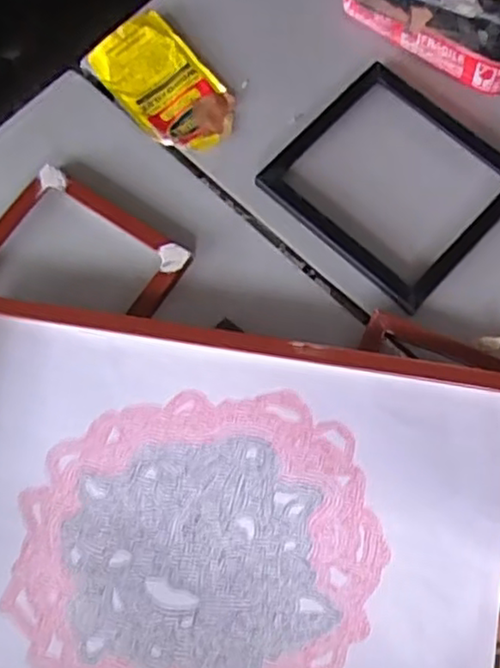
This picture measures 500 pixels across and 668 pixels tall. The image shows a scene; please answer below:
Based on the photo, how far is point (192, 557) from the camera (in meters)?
0.595

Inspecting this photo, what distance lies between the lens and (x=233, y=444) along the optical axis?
2.021 ft

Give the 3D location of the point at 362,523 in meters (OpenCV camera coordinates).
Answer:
(0.099, 0.167, 0.582)

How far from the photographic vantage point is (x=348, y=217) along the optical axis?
0.674m

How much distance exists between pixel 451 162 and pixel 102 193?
35.9cm

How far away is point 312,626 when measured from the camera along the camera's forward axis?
1.869ft

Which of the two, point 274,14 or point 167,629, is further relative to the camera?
point 274,14

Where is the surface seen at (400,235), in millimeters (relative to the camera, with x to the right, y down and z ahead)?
(151, -97, 660)

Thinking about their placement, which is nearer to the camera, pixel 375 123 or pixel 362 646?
pixel 362 646

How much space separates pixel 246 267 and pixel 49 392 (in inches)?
8.71

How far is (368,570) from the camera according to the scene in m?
0.572

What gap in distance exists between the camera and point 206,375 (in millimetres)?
630

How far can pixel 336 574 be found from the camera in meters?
0.576

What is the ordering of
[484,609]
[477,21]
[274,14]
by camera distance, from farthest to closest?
[274,14] > [477,21] > [484,609]

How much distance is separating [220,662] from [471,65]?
62.2 cm

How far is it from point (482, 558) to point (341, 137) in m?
0.432

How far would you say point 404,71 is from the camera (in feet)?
2.347

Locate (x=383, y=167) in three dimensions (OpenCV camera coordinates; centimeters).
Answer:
(13.9, -17.2, 68.7)

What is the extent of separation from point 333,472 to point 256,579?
11.3cm

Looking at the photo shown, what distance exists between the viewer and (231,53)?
0.739 metres

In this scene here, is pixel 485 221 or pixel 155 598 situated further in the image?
pixel 485 221

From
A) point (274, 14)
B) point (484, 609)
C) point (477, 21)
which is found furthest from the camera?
point (274, 14)

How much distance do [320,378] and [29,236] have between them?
32.7 centimetres
